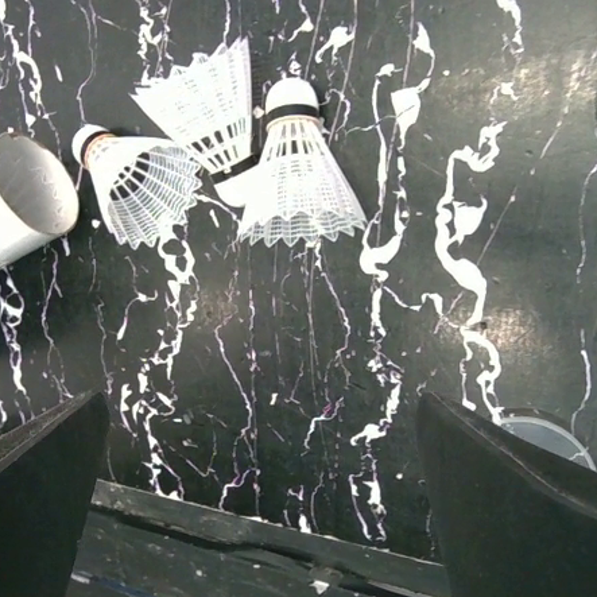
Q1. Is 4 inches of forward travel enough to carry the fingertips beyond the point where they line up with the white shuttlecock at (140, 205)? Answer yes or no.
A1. no

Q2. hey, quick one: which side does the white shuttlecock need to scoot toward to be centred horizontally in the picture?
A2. right

